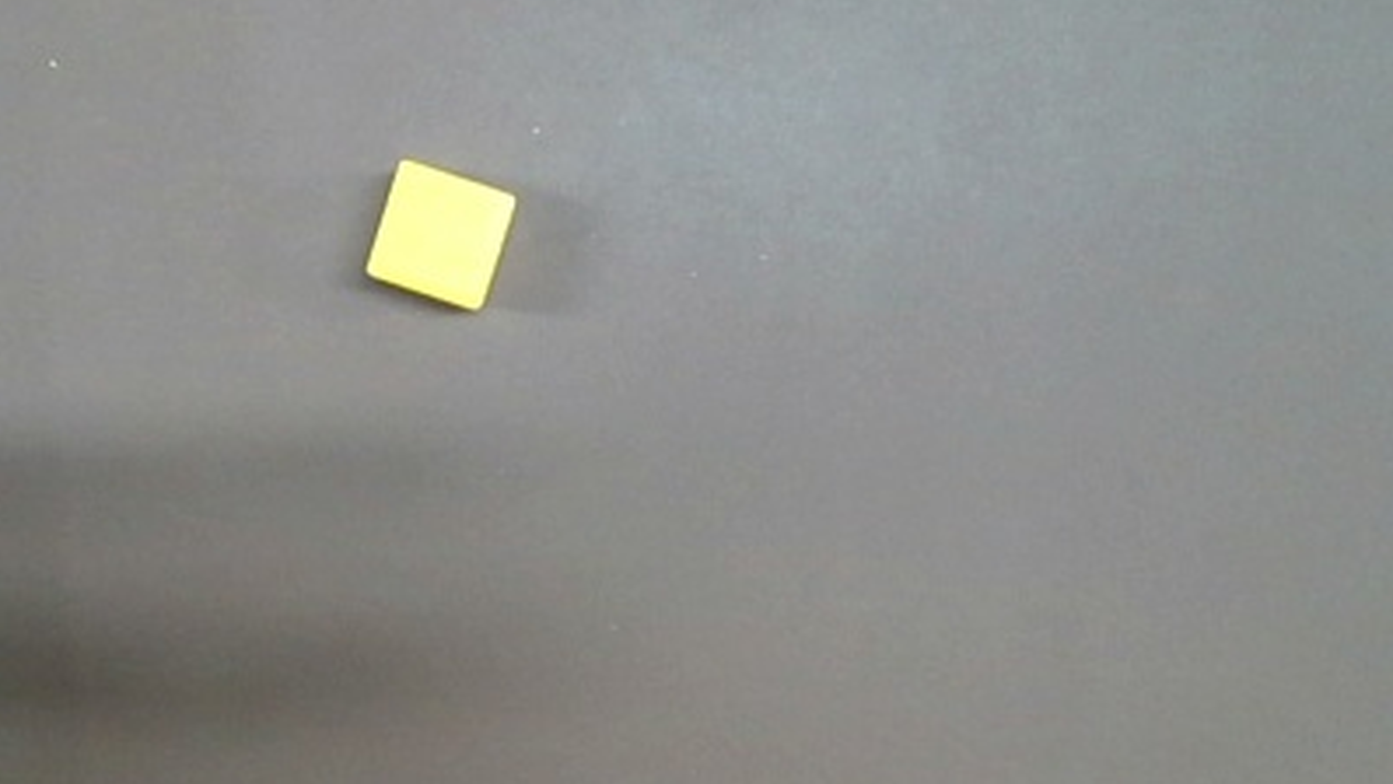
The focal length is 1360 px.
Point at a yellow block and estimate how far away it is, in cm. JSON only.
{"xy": [442, 229], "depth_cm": 57.6}
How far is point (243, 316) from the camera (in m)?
0.61
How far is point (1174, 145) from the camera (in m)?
0.59
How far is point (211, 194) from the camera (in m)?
0.60
